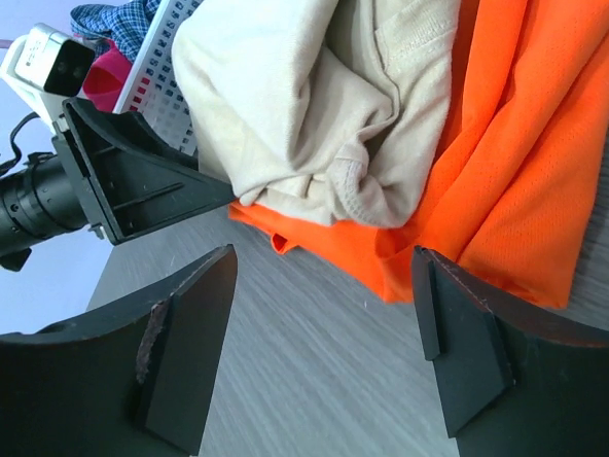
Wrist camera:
Right now, the tan cloth at x=316, y=92 is 8.1 cm from the gripper tips.
The orange shirt at x=508, y=200 is positioned to the gripper's right.
